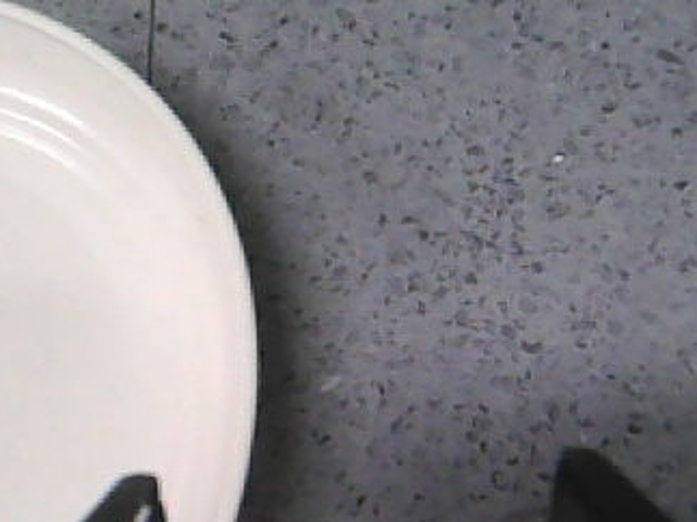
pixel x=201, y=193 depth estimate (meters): 0.209
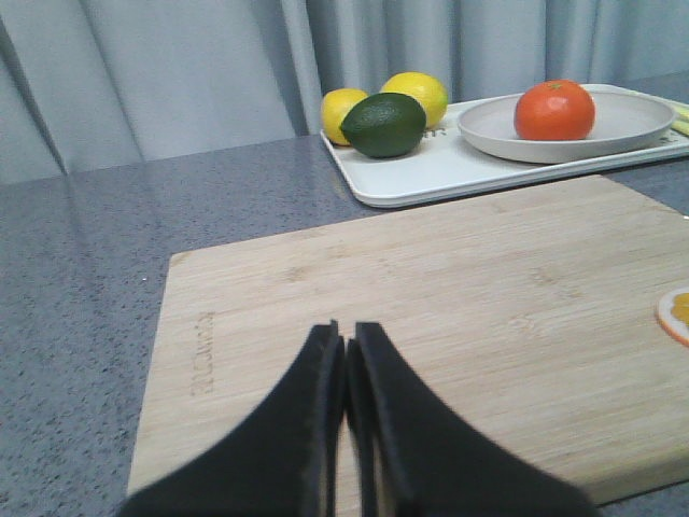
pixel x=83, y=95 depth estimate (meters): 0.598
